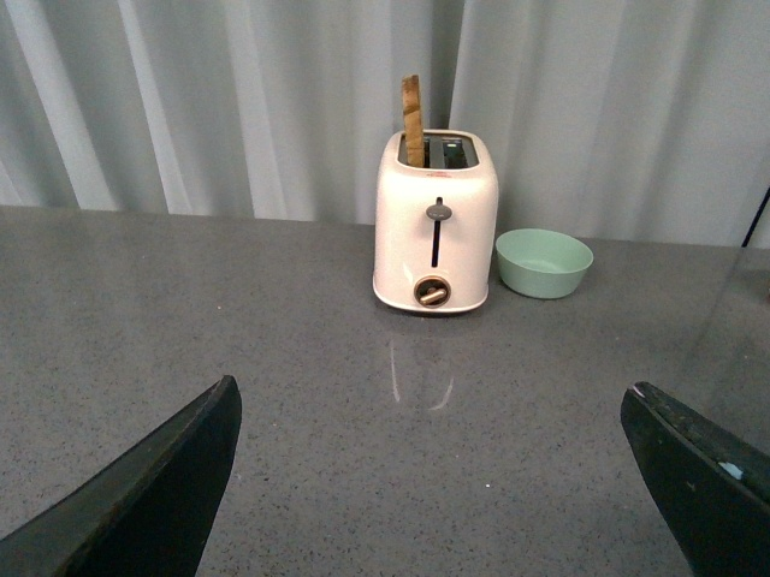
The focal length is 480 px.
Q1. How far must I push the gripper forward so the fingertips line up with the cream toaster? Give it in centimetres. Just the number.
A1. 36

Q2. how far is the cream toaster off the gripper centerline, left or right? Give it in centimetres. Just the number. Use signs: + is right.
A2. 4

